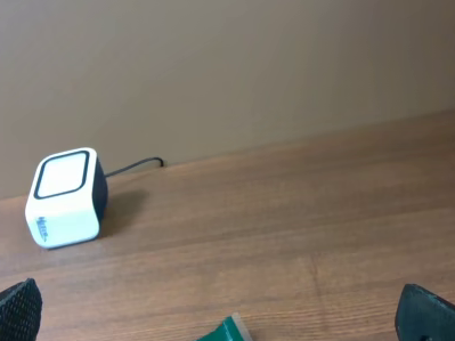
[request] How much farther forward along the approach axis is the white barcode scanner than the fingertips, in centimeters? Format: JSON
[reply] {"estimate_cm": 34.3}
[request] What's the horizontal offset of the white barcode scanner from the tool tip in this view, in centimeters? Format: JSON Count right as positive.
[reply] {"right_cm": -19.4}
